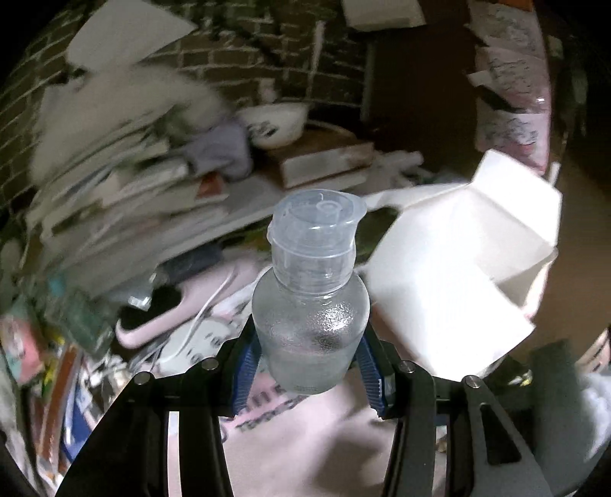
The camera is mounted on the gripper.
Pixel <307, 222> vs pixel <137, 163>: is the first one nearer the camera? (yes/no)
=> Yes
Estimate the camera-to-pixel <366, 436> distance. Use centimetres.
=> About 15.8 cm
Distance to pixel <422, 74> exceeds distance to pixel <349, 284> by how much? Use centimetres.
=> About 34.5 cm
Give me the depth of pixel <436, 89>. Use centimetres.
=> About 42.4 cm
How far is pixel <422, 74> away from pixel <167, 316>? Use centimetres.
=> About 77.2 cm
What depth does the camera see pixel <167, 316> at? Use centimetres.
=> About 21.6 cm
